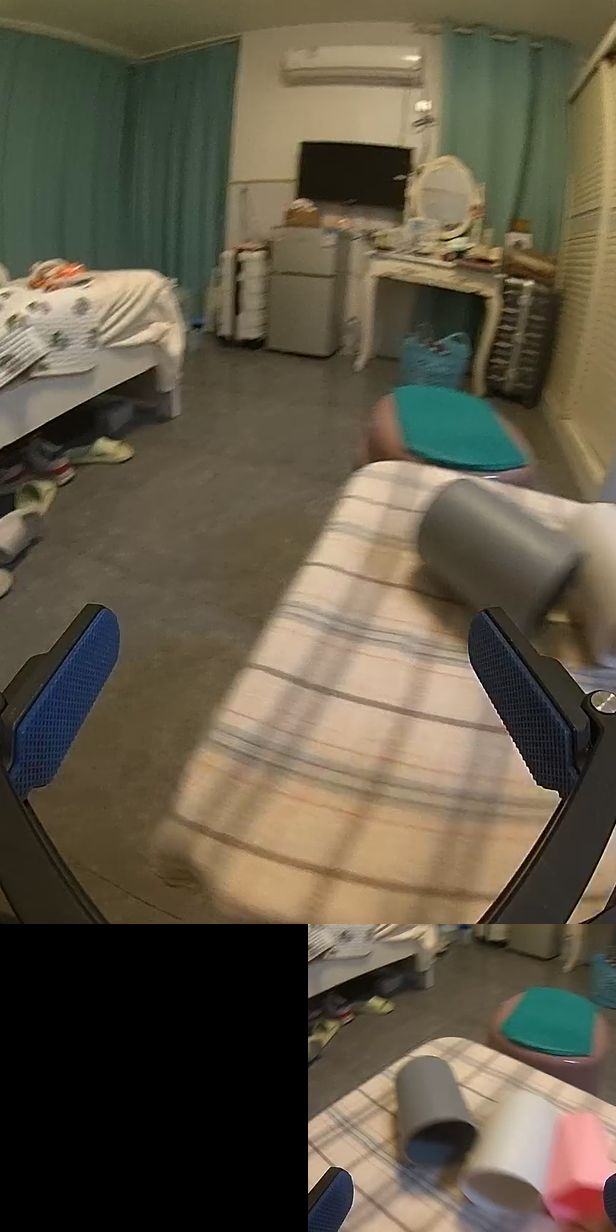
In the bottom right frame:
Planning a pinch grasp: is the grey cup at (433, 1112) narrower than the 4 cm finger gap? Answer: no
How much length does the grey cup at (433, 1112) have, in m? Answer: about 0.110 m
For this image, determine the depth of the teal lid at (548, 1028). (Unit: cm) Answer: about 60.3 cm
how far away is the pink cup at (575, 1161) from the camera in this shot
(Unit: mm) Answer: about 238 mm
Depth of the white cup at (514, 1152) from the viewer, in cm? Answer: about 23.0 cm
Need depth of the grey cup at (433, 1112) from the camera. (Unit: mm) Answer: about 253 mm
